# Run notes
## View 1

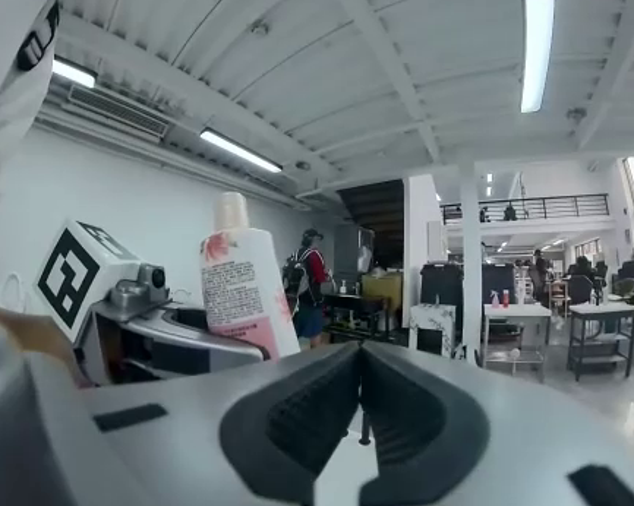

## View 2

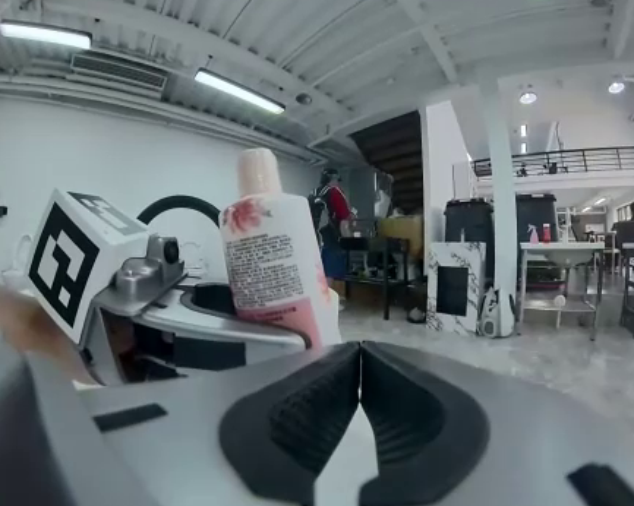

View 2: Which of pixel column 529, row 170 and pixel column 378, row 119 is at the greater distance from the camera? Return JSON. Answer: {"answer": "pixel column 529, row 170"}
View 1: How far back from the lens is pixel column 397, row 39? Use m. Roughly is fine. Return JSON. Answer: {"answer_m": 1.2}
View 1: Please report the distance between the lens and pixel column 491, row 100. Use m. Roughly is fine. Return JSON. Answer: {"answer_m": 1.5}
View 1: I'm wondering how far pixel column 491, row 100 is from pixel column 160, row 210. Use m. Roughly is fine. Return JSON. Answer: {"answer_m": 4.7}
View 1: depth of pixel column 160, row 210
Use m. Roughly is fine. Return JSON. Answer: {"answer_m": 3.2}
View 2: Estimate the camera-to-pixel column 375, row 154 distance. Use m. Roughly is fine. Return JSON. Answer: {"answer_m": 3.9}
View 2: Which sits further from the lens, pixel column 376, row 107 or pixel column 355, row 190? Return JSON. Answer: {"answer": "pixel column 355, row 190"}
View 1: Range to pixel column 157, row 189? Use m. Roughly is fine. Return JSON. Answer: {"answer_m": 3.2}
